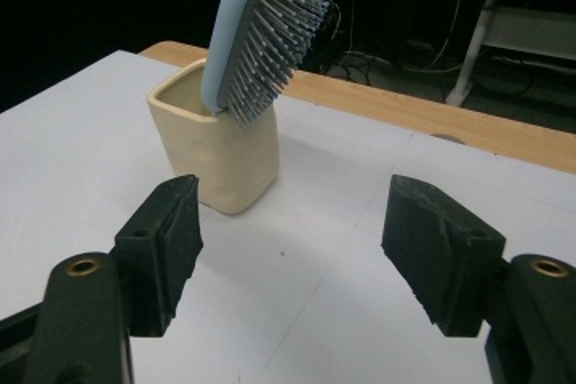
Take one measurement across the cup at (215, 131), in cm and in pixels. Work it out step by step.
Actual size ≈ 12.7 cm
Edges: (167, 80), (268, 187)
Apparent size = √((268 - 167)² + (187 - 80)²) = 147 px
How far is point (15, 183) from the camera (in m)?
0.38
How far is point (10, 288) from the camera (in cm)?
28.8
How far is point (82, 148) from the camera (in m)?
0.42
